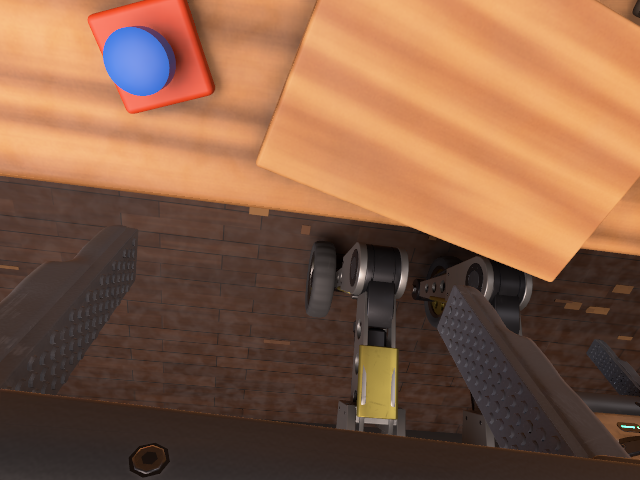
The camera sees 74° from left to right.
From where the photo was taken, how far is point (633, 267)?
132.7cm

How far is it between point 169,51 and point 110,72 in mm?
35

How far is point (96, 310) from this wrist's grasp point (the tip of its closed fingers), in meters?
0.065

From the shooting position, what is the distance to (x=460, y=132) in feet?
0.909

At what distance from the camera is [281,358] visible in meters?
1.457

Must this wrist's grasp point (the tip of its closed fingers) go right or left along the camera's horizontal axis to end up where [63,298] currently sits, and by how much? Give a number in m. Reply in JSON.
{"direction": "left", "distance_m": 0.052}

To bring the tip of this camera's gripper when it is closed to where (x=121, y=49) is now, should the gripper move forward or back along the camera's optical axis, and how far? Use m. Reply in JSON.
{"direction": "forward", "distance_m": 0.081}

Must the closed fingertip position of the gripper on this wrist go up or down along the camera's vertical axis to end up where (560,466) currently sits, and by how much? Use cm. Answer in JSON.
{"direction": "down", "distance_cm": 2.1}

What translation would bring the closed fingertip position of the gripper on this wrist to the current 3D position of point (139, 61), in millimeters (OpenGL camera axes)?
(-93, 114, -85)

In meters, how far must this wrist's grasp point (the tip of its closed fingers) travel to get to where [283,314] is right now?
1.239

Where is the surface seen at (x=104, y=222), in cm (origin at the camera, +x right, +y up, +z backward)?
(-59.9, 4.9, -118.6)

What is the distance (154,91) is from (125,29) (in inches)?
1.32

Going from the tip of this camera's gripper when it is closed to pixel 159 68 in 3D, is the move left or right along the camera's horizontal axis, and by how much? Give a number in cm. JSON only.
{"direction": "left", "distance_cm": 8.3}

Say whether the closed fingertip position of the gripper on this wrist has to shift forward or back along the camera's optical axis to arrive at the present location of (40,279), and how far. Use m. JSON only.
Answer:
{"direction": "back", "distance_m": 0.050}

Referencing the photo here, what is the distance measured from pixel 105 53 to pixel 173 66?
0.036 metres

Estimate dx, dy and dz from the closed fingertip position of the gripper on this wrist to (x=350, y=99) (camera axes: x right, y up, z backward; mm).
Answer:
(26, 102, -113)

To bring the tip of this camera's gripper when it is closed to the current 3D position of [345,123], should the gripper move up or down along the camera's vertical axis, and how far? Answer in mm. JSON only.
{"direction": "up", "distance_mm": 89}

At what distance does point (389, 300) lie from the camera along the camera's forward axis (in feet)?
2.487

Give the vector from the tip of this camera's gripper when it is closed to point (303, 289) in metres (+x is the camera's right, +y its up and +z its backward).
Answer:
(-0.044, -0.138, -1.170)

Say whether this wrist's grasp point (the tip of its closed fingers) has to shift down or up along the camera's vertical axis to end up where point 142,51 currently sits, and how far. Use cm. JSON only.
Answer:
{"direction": "up", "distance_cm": 11.8}
